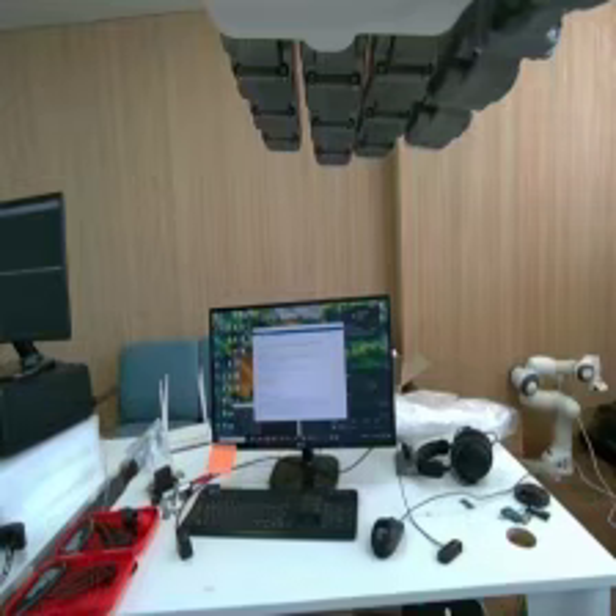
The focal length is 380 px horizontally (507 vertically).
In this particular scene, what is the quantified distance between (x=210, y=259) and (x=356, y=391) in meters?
1.769

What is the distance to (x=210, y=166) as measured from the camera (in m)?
2.547

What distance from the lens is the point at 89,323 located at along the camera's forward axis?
8.606 ft

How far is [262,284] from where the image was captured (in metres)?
2.567

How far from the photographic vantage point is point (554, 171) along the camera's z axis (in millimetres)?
2481

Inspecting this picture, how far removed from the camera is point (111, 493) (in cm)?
113.8

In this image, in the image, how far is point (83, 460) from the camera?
1.213 m

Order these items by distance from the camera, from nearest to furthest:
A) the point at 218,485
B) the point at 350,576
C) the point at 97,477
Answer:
1. the point at 350,576
2. the point at 218,485
3. the point at 97,477

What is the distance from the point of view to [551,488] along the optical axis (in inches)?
91.48

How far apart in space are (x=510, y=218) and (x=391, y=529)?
7.071 feet

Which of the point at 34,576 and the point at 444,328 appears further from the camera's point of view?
the point at 444,328

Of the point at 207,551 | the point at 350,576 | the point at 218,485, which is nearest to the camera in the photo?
the point at 350,576

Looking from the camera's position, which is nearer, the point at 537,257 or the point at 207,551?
the point at 207,551

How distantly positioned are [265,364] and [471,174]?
1.956 metres

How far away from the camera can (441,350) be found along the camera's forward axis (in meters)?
2.470

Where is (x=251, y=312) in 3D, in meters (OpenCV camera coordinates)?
(-0.178, 0.012, 1.116)

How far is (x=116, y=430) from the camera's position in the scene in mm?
2467

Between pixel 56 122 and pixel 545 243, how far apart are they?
338.7 cm

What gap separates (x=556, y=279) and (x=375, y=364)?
2.082 m

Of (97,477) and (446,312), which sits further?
(446,312)

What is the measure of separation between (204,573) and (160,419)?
47.5 cm

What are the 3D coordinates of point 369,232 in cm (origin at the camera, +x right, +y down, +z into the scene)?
(39.1, -37.8, 254.5)

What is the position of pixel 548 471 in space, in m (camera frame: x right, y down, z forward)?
(1.507, 0.791, 2.377)
